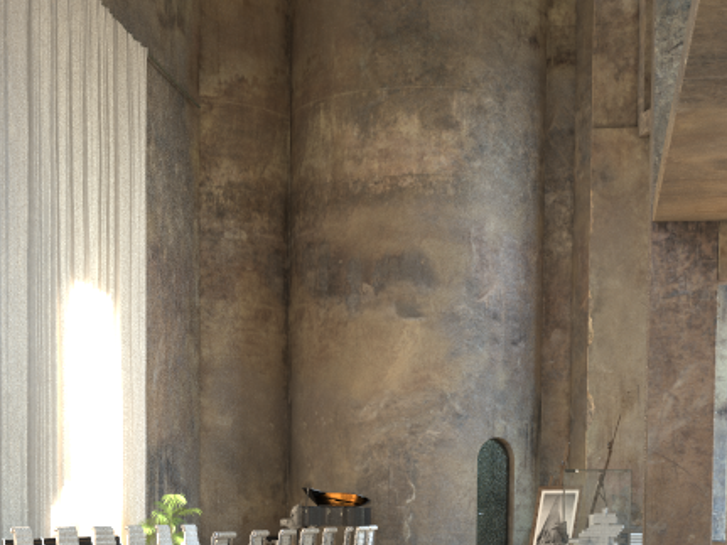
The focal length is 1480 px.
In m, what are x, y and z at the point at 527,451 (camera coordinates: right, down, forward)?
(3.16, 3.39, 28.63)

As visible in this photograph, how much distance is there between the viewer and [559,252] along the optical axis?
97.7 ft

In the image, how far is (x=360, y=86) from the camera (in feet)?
95.1

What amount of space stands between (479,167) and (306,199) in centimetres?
344

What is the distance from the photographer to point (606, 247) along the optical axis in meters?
21.2

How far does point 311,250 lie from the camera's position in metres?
29.3

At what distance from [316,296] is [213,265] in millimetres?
2051

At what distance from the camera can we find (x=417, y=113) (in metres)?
28.6

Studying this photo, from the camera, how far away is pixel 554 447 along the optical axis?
29.2 m

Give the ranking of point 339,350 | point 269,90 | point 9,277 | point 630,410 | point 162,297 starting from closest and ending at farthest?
point 9,277 < point 630,410 < point 162,297 < point 339,350 < point 269,90

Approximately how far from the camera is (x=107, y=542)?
12.5 meters

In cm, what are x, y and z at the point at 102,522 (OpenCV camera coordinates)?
(-395, 369, 2212)

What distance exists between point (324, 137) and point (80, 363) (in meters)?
9.23

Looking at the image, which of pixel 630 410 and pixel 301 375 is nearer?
pixel 630 410

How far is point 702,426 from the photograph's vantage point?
544 inches

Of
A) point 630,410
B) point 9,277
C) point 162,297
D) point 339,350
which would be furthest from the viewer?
point 339,350

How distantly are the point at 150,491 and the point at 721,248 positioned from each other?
45.0 feet

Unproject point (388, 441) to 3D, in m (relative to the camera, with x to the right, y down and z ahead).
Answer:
(0.47, 3.09, 27.73)

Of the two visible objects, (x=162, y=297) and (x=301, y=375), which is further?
(x=301, y=375)

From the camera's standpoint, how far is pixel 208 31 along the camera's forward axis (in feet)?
97.8

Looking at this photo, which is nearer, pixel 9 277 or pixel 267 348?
pixel 9 277

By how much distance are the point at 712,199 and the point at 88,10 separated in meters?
12.2

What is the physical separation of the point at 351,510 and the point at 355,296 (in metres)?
4.31
